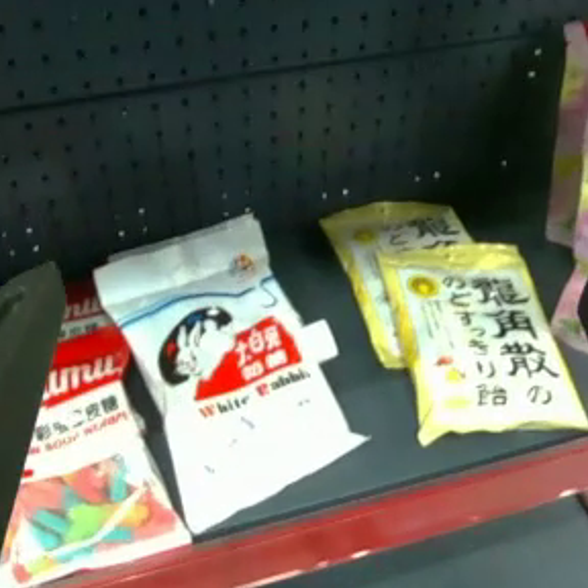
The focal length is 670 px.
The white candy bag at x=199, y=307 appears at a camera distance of 518 millimeters.
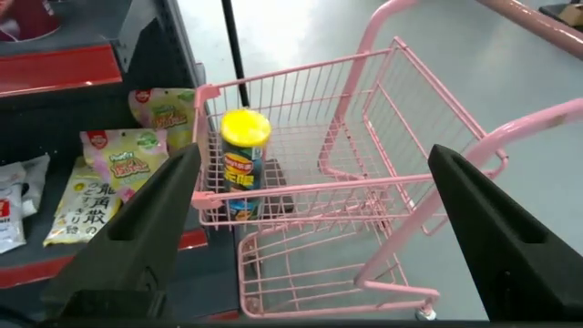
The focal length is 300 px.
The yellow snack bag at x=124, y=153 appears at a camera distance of 584 millimeters.
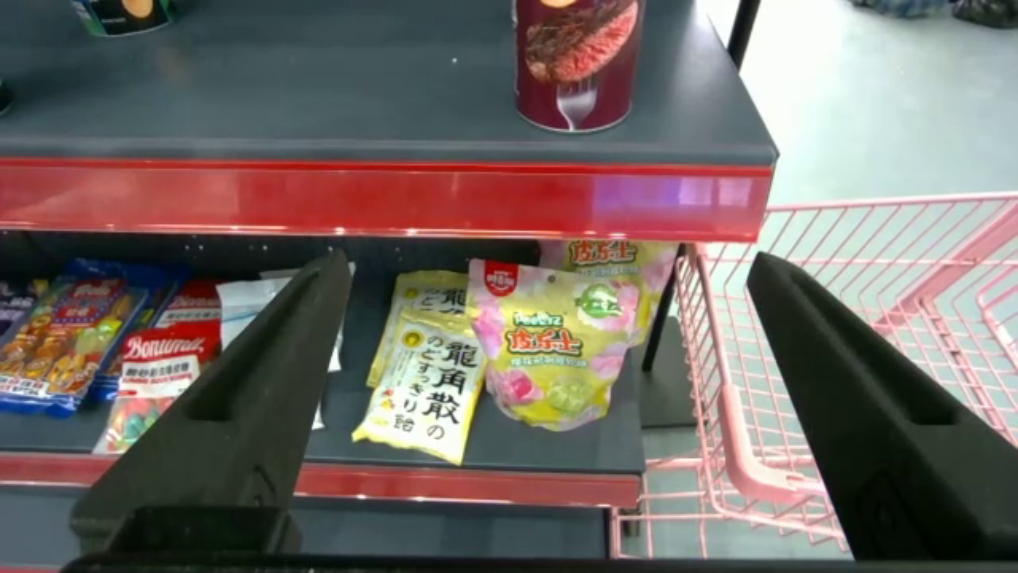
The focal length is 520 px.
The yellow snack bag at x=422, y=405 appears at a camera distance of 616 millimeters.
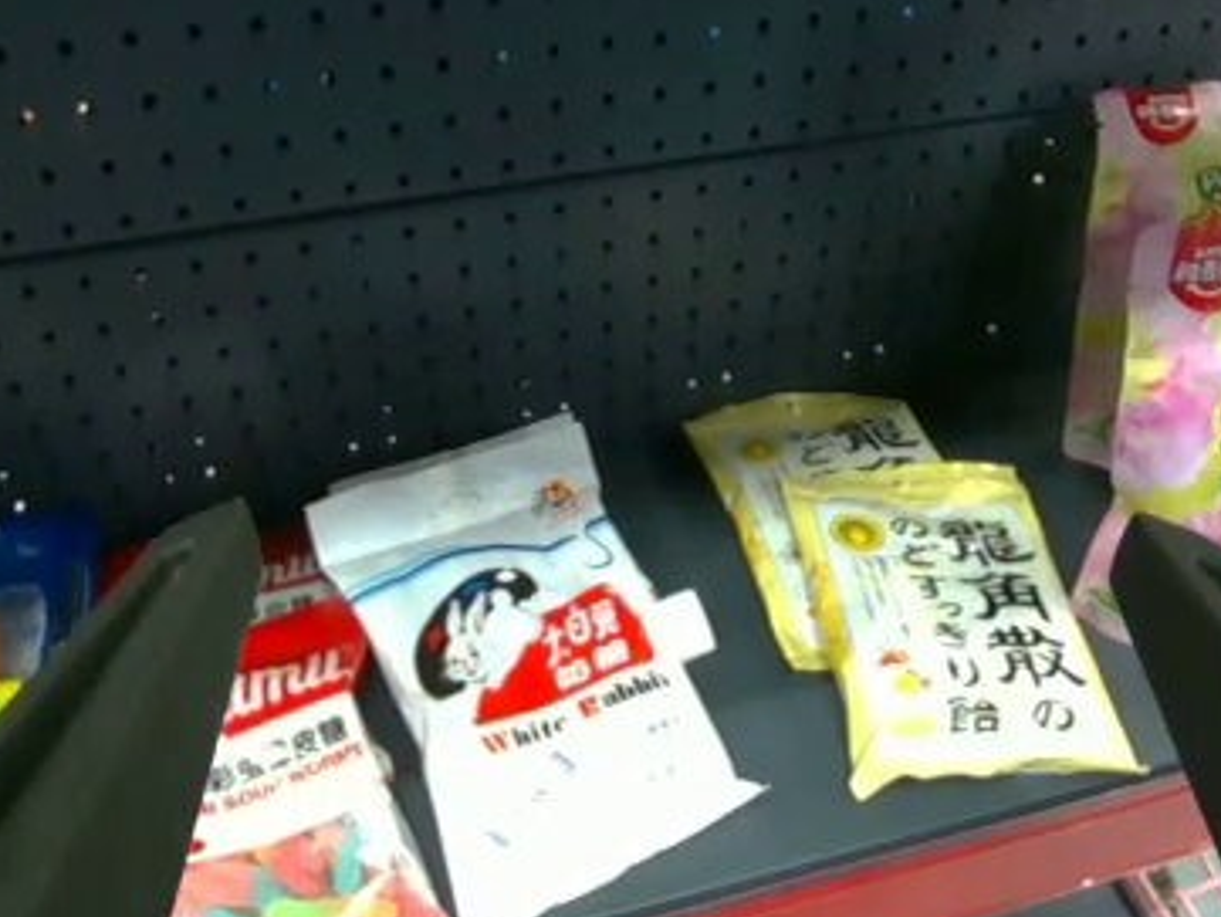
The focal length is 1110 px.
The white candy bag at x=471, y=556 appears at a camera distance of 518 millimeters.
